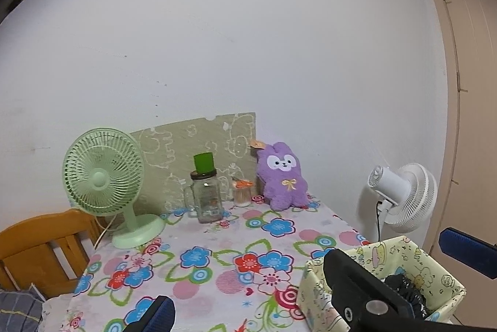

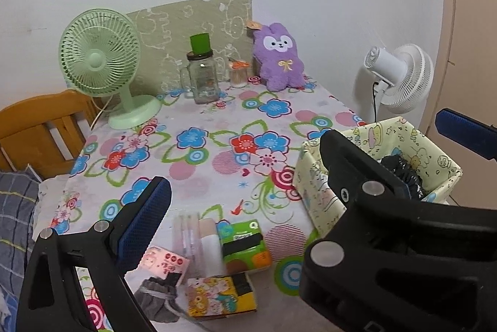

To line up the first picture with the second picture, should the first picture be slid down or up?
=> up
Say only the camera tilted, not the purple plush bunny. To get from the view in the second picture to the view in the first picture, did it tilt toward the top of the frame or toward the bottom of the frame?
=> toward the top of the frame
